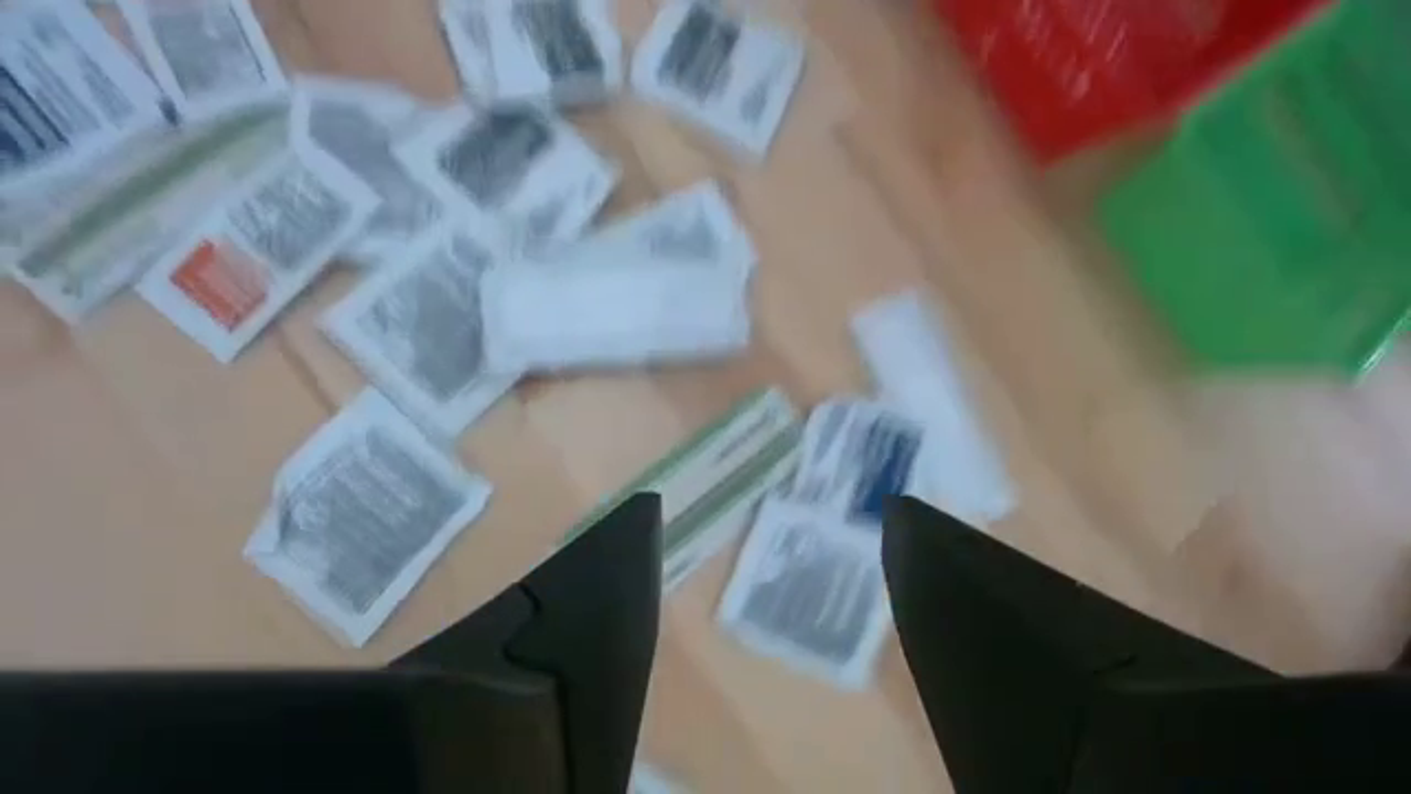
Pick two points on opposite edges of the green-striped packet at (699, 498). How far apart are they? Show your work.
True size ≈ 3.4 cm
Opposite edges: (665, 456), (733, 540)
Size in pixels = sqrt((733 - 665)^2 + (540 - 456)^2) = 108 px
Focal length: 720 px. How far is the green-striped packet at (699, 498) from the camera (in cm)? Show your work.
Distance = focal length * true size / size in pixels = 720 * 3.4 / 108 = 22.7 cm
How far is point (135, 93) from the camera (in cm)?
20.0
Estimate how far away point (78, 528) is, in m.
0.177
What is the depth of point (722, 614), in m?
0.222
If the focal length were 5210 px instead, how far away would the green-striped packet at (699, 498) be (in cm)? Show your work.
Distance = focal length * true size / size in pixels = 5210 * 3.4 / 108 = 164.0 cm
